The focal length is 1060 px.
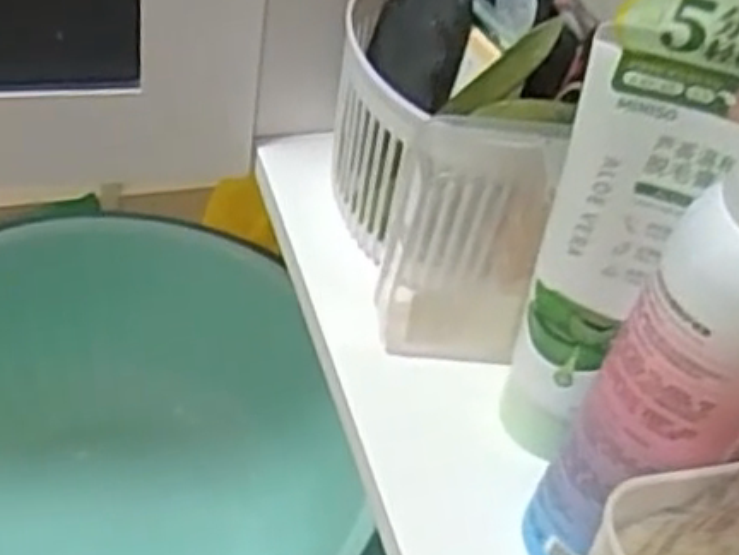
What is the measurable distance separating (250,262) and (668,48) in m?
0.464

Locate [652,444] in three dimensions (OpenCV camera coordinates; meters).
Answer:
(0.074, 0.045, 0.295)

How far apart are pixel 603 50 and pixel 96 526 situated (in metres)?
0.512

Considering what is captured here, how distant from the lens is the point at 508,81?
0.388 m

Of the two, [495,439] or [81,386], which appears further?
[81,386]

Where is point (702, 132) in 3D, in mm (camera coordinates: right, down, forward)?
(88, -38, 311)

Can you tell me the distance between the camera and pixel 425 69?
16.99 inches

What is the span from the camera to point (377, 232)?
439 millimetres

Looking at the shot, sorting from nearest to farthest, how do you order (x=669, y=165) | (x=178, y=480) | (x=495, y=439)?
(x=669, y=165) < (x=495, y=439) < (x=178, y=480)

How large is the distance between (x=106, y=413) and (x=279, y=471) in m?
0.128

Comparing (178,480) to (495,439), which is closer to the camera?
(495,439)

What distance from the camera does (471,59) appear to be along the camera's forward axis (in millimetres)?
417

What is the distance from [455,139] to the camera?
37.3 centimetres

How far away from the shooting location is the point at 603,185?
323mm

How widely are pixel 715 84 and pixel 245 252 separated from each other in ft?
1.523

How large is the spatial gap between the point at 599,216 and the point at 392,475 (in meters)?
0.123

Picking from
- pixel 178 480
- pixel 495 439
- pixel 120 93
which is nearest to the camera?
pixel 495 439

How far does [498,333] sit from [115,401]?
1.320 ft

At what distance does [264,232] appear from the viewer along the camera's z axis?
28.78 inches

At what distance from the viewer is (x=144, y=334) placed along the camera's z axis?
73.0cm

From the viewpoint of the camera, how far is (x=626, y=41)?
0.302 m

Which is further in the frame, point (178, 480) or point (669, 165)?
point (178, 480)

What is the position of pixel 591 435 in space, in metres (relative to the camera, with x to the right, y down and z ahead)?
(0.061, 0.045, 0.310)
